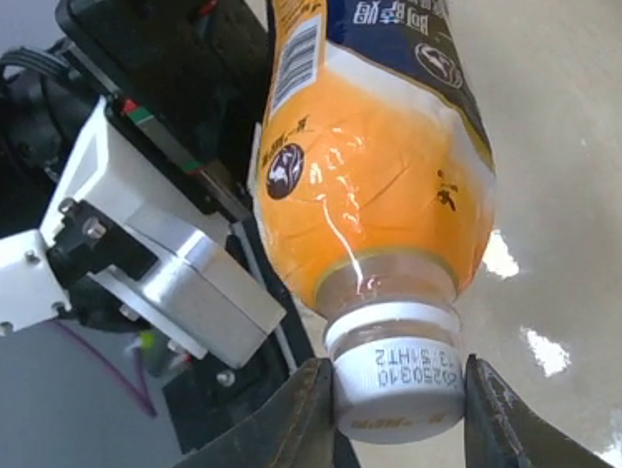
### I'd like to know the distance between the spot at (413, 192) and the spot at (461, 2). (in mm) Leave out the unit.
384

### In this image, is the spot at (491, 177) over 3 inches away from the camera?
Yes

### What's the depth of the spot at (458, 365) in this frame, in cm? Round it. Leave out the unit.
14

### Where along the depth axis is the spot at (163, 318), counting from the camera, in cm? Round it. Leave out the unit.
18

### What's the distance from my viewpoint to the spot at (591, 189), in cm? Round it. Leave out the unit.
40

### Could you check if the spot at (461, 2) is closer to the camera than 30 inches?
Yes

